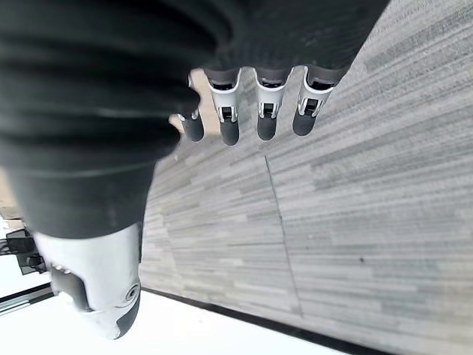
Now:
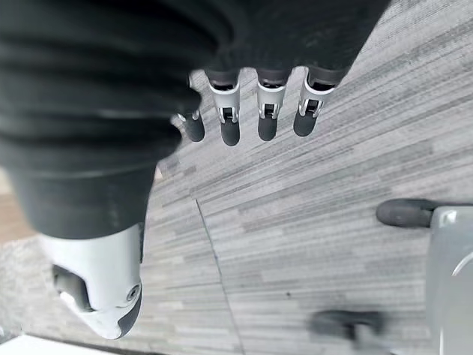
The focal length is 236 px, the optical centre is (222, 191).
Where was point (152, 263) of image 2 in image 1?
[216, 221]
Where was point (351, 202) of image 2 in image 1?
[461, 152]
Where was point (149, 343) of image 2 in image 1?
[209, 295]
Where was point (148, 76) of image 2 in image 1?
on the gripper
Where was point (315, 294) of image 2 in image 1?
[397, 262]
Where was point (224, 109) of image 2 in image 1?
on the gripper
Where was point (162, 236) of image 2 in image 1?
[227, 194]
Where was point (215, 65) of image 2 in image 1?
on the gripper
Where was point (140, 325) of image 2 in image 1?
[201, 277]
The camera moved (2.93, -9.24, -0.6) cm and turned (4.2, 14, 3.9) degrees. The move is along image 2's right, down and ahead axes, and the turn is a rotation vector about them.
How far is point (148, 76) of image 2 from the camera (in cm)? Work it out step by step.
In image 1: it moves with the camera, so can't triangulate
Estimated depth: about 5.9 cm
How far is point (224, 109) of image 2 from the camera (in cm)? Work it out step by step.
In image 1: it moves with the camera, so can't triangulate
Estimated depth: about 20.1 cm
